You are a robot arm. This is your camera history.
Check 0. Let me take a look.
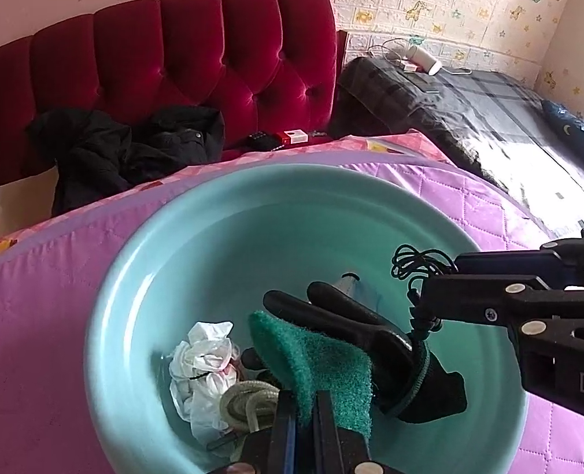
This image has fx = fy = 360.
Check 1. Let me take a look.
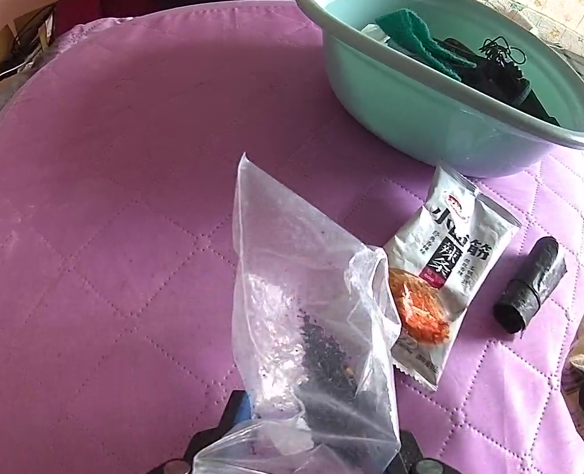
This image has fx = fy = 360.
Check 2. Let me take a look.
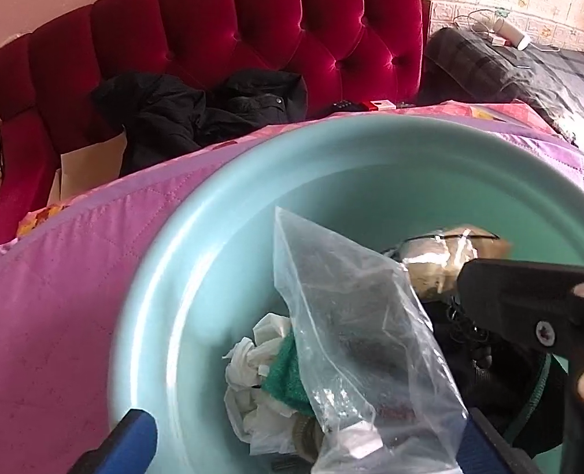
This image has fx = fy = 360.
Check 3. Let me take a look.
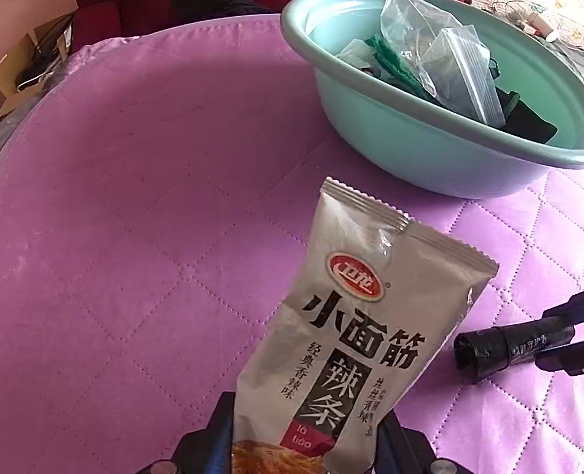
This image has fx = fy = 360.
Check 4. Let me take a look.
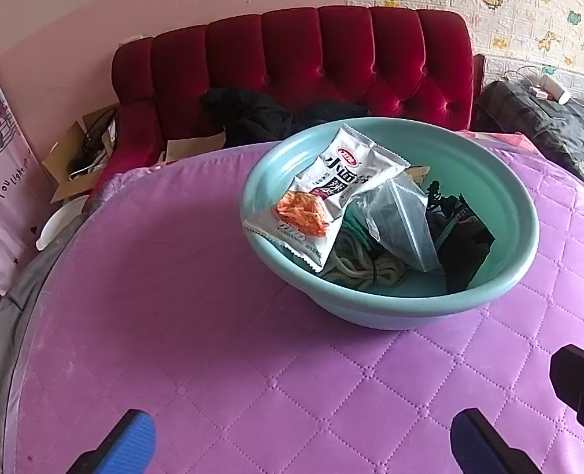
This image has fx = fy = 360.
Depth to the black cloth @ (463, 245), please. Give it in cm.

The camera is 29 cm from the black cloth @ (463, 245).

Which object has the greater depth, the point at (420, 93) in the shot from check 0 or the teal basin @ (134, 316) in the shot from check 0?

Farther: the point at (420, 93) in the shot from check 0

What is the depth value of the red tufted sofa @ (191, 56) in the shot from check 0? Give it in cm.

About 89 cm.

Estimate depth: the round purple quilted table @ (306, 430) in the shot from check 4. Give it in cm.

25 cm, roughly.

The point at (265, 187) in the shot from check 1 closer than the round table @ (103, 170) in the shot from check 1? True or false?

true

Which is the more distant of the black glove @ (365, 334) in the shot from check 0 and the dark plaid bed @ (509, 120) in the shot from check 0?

My answer is the dark plaid bed.

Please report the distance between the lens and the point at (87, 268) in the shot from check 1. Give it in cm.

About 18 cm.

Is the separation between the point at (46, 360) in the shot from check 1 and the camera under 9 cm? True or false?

false

